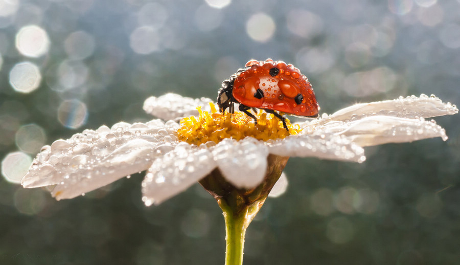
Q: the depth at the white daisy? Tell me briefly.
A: Roughly 1.2 in from the viewpoint.
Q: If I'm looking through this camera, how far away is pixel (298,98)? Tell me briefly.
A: 1.5 in, roughly.
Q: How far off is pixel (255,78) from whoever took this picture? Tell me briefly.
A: Roughly 1.5 in.
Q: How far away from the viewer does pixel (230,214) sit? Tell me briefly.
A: 1.4 in or so.
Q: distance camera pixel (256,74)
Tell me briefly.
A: The depth is 1.5 in.
